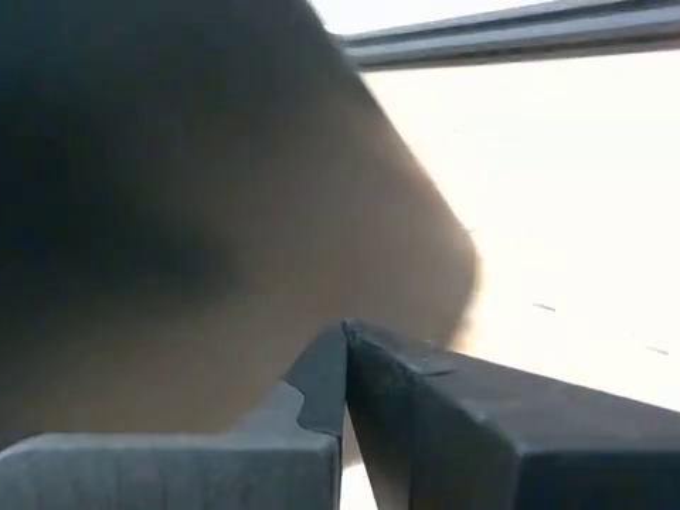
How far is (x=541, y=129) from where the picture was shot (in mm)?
239

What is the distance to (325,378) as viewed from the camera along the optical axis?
74 mm

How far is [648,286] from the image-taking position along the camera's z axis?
0.195 m

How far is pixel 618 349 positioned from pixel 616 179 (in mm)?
74

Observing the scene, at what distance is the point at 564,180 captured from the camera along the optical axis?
0.226 metres

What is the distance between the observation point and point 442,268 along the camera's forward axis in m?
0.219

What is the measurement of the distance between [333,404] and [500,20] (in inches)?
10.04

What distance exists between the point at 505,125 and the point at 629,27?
0.064m

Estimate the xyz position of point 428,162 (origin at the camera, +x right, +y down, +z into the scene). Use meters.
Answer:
(0.051, -0.054, 0.274)

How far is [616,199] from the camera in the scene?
21.0 cm

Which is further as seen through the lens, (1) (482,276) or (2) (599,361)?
(1) (482,276)

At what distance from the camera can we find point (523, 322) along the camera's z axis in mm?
219

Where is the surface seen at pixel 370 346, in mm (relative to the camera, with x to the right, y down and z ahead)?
(5, 17, 84)

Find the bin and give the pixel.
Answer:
(98, 213)

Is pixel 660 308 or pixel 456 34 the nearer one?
pixel 660 308

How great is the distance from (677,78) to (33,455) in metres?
0.259

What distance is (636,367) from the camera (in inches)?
7.47
